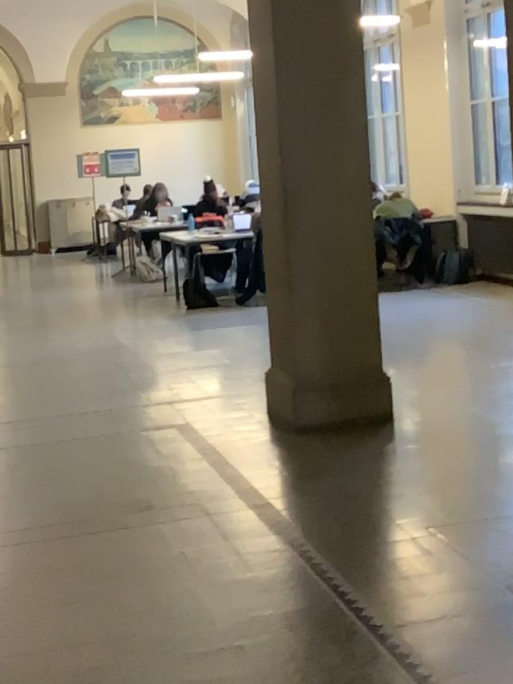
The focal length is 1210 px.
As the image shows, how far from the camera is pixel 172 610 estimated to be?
4364 millimetres

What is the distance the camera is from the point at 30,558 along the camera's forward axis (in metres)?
4.95

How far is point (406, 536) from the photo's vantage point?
194 inches

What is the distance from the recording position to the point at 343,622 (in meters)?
4.17
